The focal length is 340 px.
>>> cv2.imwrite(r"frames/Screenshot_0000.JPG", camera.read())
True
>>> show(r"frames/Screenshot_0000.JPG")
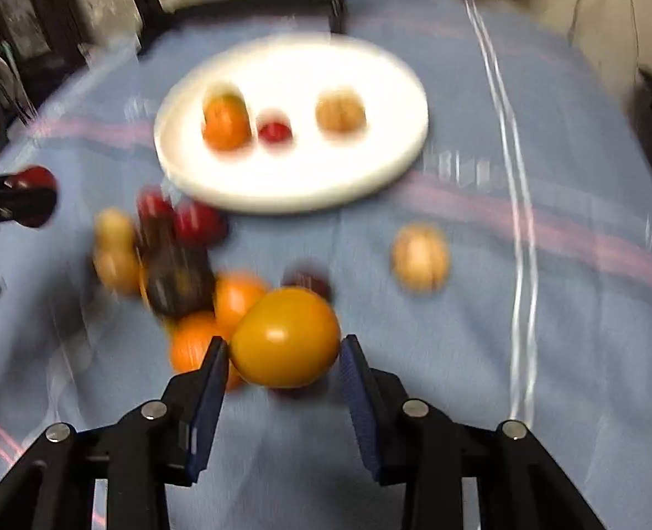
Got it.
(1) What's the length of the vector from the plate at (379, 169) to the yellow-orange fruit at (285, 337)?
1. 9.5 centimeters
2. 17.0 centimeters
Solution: 2
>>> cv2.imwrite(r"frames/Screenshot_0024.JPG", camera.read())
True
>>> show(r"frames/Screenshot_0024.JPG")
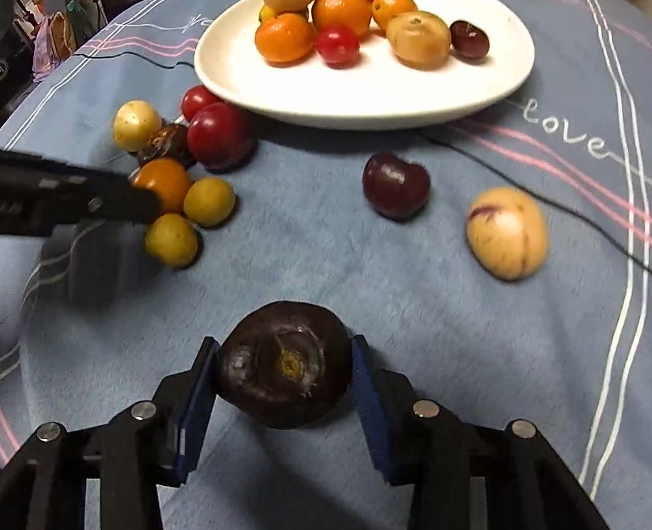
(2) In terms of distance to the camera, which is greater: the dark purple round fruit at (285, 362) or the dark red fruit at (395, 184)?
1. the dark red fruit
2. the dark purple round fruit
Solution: 1
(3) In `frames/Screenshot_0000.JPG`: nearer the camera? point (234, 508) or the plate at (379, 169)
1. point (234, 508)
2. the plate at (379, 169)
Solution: 1
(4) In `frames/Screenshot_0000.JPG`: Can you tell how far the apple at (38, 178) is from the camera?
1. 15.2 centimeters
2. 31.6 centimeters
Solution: 1
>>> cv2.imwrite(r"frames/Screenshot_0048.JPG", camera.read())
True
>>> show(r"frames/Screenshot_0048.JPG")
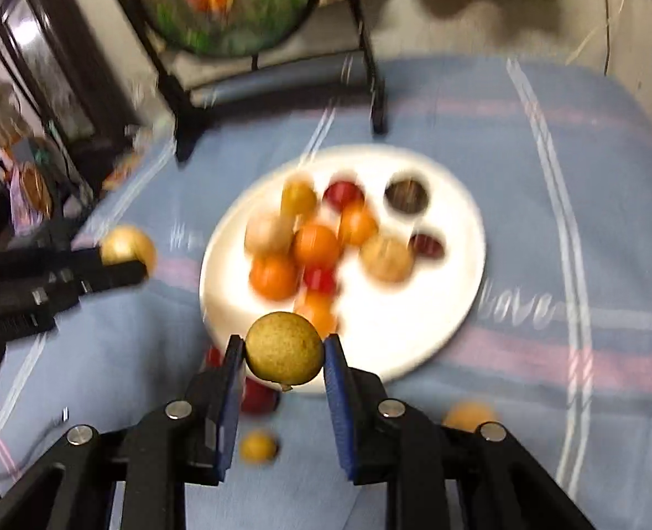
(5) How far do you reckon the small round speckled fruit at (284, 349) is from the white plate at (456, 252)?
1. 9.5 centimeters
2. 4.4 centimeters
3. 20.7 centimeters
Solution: 3
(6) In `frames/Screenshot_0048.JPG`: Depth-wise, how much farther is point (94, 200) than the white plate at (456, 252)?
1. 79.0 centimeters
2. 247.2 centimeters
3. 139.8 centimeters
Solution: 3
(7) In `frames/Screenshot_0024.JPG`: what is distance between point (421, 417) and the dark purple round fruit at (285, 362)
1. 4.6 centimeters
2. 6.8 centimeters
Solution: 1
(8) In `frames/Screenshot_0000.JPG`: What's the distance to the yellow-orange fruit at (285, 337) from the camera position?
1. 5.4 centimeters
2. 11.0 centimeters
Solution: 2
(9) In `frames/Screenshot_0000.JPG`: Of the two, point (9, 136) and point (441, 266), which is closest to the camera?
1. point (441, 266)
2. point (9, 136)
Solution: 1
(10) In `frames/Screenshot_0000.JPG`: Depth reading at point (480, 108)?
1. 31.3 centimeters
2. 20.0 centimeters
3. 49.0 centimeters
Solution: 1
